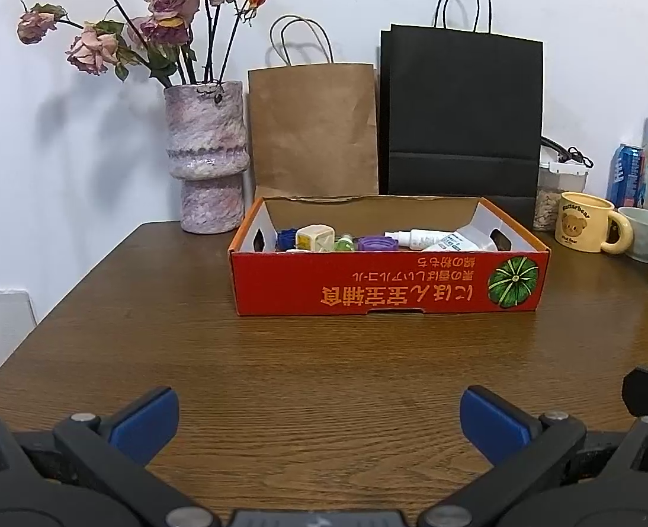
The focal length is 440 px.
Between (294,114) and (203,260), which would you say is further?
(294,114)

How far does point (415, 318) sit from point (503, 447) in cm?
34.0

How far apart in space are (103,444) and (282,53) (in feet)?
2.411

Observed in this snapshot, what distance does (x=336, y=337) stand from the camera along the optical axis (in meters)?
0.412

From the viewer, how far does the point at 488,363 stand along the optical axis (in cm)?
36.4

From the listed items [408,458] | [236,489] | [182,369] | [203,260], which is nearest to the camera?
[236,489]

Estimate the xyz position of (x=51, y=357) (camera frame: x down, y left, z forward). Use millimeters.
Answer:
(90, 268, 368)

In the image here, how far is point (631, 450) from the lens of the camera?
6.9 cm

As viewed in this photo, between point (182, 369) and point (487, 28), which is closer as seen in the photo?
point (182, 369)

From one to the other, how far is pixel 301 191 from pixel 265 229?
15.4 cm

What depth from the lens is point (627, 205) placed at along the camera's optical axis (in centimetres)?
73.9

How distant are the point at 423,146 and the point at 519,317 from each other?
1.055ft

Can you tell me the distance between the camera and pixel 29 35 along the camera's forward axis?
0.504 m

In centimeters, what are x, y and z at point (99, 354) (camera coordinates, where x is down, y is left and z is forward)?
(8.5, 21.4, 37.7)

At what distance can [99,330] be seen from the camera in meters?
0.420

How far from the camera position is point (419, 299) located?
440 millimetres

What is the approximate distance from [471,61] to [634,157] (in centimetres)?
41.4

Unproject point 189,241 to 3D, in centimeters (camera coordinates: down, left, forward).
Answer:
(-3.5, 21.0, 66.9)

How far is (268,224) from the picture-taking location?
1.995ft

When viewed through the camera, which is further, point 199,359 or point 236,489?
point 199,359

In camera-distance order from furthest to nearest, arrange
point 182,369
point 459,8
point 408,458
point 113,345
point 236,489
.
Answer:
point 459,8
point 113,345
point 182,369
point 408,458
point 236,489

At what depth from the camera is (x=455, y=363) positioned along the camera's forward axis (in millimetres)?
367

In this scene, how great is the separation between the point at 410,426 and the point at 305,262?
0.188m
